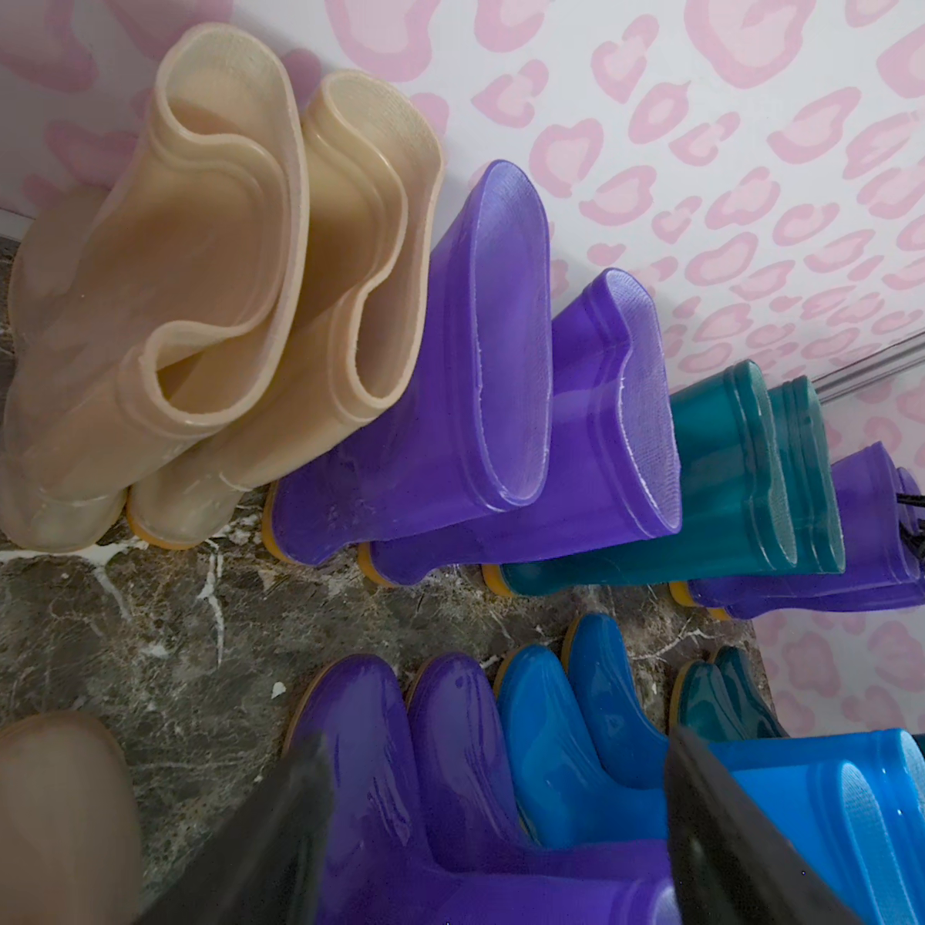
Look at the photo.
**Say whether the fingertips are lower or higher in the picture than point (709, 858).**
Higher

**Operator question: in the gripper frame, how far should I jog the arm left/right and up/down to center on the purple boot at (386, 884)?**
Left 6.1 centimeters, then down 24.2 centimeters

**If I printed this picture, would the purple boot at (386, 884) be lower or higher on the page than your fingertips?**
Lower

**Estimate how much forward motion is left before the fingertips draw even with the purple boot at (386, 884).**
9.6 centimeters

